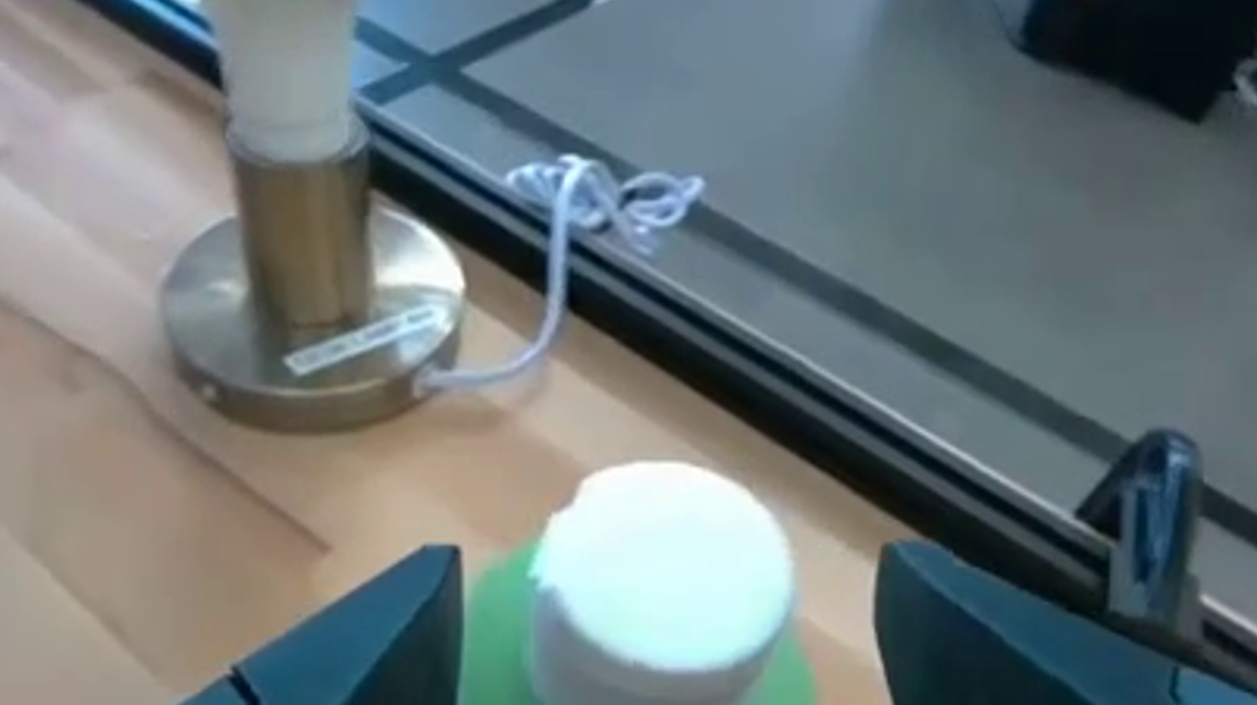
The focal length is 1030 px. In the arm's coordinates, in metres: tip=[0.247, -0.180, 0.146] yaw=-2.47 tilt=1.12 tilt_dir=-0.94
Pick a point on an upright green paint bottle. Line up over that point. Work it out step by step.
Upright green paint bottle: pixel (666, 634)
Spot straight below the gripper: (696, 594)
Error right in the picture: about -0.004 m
Error up in the picture: about -0.007 m
Picture right, in the arm's axes = (cos(yaw), sin(yaw)) = (cos(-2.47), sin(-2.47)) = (-0.783, -0.622)
Picture up, in the arm's axes = (-sin(yaw), cos(yaw)) = (0.622, -0.783)
Move = error right * picture right + error up * picture up = -0.004 * (-0.783, -0.622) + (-0.007) * (0.622, -0.783) = (-0.001, 0.008) m
Target = tip + move = (0.247, -0.180) + (-0.001, 0.008) = (0.246, -0.172) m
Length of the move = sqrt((-0.001)^2 + 0.008^2) = 0.008 m
Lined up to begin with (within 0.02 m)? 0.008 < 0.02, so yes
